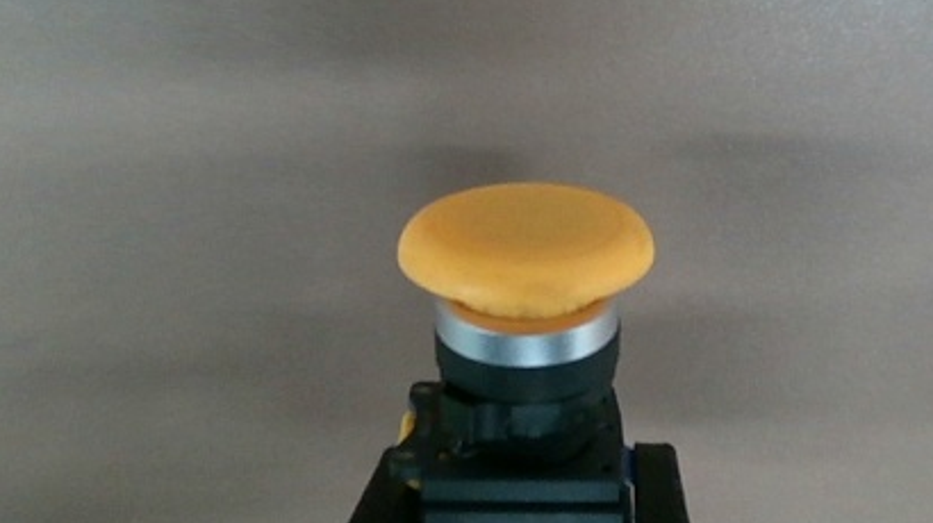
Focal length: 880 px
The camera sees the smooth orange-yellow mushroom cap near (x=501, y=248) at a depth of 0.13 meters.
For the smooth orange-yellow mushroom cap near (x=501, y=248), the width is 0.04 meters.
